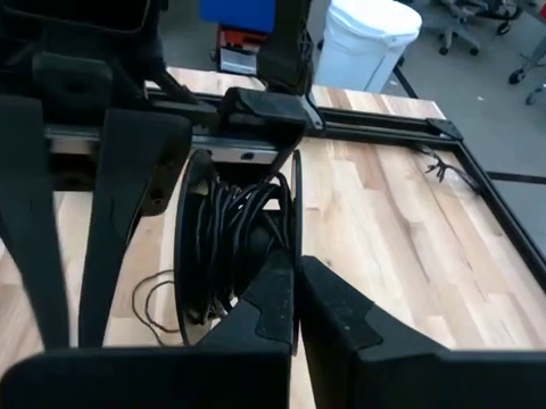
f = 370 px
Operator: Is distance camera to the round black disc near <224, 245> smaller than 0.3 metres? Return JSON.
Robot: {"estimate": true}
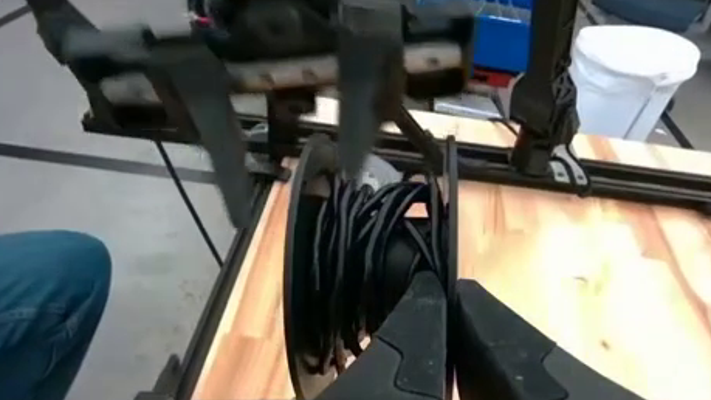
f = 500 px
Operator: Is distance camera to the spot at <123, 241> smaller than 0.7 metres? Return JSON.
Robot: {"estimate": false}
